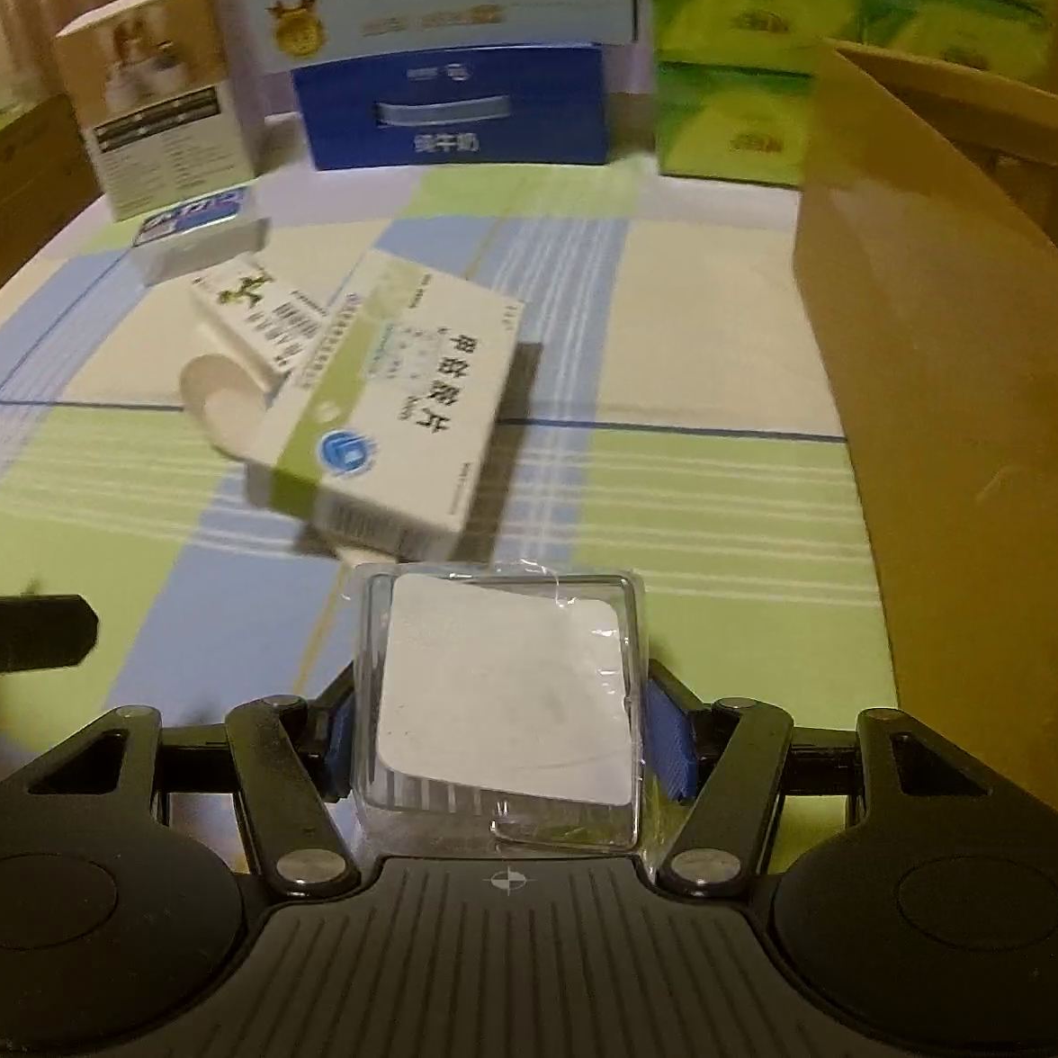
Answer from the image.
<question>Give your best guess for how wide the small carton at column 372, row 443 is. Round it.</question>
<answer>3 inches</answer>
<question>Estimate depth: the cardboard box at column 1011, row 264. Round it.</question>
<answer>4 inches</answer>
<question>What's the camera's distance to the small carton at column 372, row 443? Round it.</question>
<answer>8 inches</answer>
